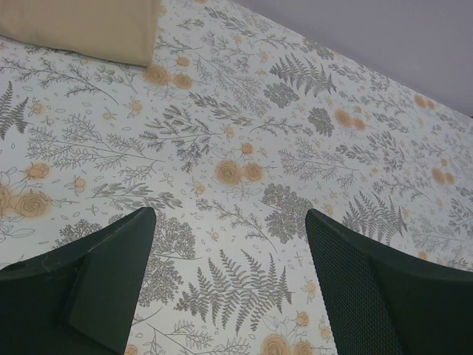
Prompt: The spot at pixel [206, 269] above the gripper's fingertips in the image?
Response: No.

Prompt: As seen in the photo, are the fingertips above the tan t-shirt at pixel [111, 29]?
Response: No.

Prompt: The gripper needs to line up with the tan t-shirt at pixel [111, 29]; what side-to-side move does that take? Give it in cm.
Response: It's 16.9 cm left.

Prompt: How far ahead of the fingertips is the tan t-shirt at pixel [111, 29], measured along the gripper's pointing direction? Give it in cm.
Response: Still 33.7 cm.

